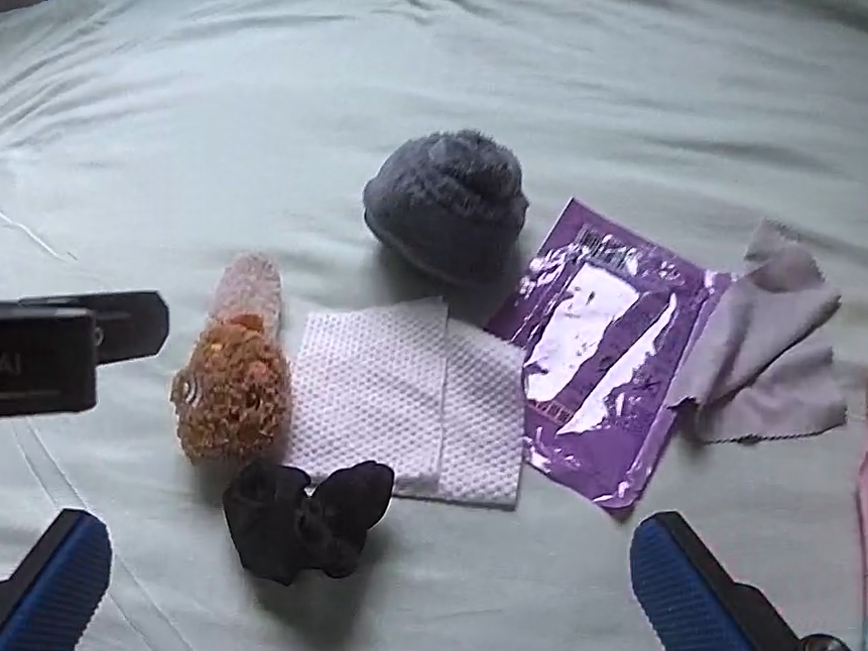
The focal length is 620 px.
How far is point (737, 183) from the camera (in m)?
0.332
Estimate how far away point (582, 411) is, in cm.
28.1
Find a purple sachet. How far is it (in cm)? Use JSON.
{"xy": [607, 311], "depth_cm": 30.6}
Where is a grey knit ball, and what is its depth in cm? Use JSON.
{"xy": [445, 202], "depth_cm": 28.8}
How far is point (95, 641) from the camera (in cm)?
26.3
